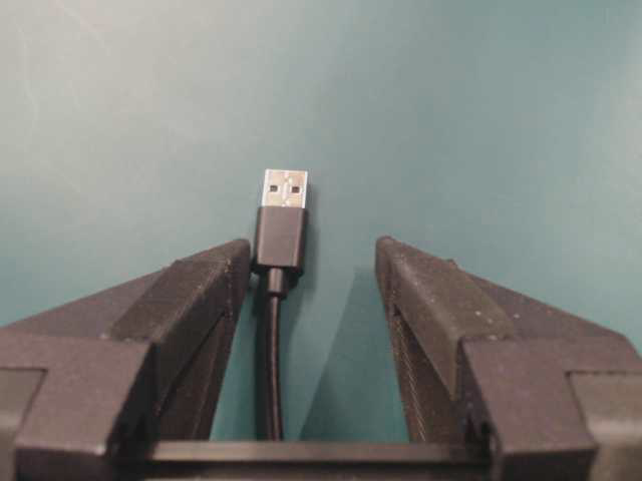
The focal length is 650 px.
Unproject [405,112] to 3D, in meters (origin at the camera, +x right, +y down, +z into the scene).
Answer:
(0.023, -0.036, 0.172)

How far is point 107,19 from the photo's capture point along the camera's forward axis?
0.539 ft

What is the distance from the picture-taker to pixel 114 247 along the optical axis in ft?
0.51

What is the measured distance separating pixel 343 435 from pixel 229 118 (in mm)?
82

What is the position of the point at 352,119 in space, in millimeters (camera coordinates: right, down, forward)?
(9, -34, 170)

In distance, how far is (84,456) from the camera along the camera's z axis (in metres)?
0.07

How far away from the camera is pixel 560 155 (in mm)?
169

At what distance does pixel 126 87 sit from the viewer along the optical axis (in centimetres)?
16.3

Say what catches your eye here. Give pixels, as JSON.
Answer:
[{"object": "USB cable", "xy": [274, 341]}]

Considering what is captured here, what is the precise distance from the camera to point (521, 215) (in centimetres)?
16.3

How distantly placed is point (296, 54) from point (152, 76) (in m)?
0.04

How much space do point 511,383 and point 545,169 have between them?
0.11 meters

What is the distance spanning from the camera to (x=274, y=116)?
6.58 inches

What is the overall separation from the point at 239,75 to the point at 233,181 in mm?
29

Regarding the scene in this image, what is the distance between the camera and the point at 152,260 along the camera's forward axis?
0.15m
